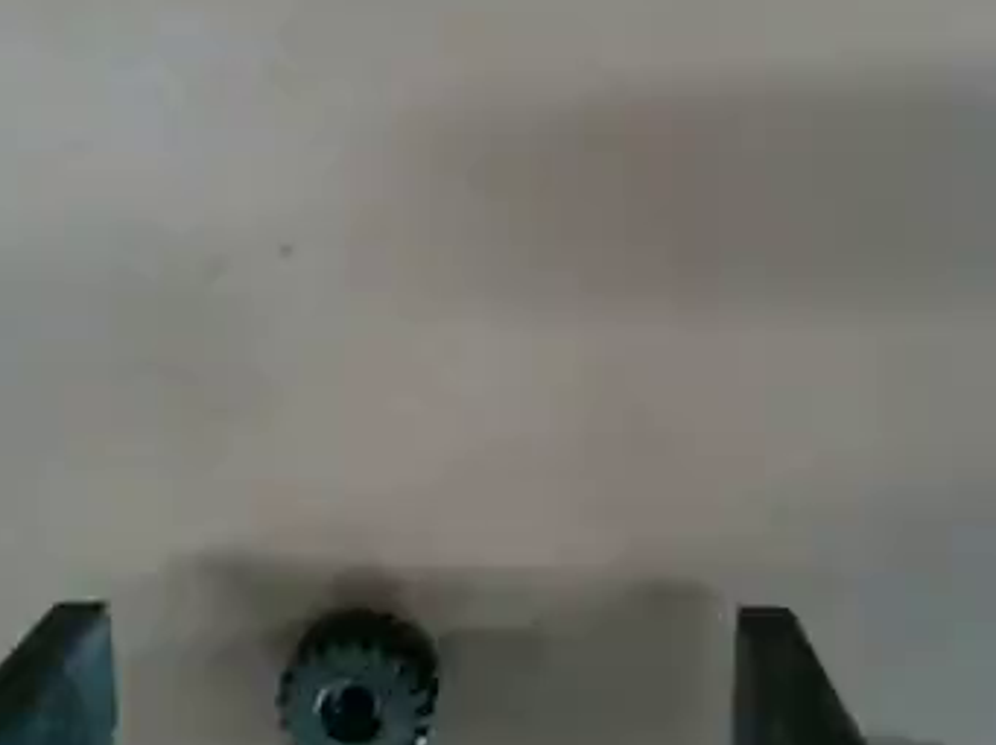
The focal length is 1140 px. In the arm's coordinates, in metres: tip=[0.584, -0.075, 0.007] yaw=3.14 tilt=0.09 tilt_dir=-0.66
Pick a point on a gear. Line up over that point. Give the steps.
Gear: pixel (357, 690)
Where the gripper would land: (439, 602)
Error right in the picture ~ -0.011 m
Error up in the picture ~ -0.010 m
Picture right, in the arm's axes = (cos(yaw), sin(yaw)) = (cos(3.14), sin(3.14)) = (-1.000, 0.002)
Picture up, in the arm's axes = (-sin(yaw), cos(yaw)) = (-0.002, -1.000)
Move = error right * picture right + error up * picture up = -0.011 * (-1.000, 0.002) + (-0.010) * (-0.002, -1.000) = (0.011, 0.010) m
Goal = tip + move = (0.584, -0.075) + (0.011, 0.010) = (0.595, -0.065) m
Length of the move = sqrt(0.011**2 + 0.010**2) = 0.015 m
Already lined up (within 0.02 m)? 0.015 < 0.02, so yes
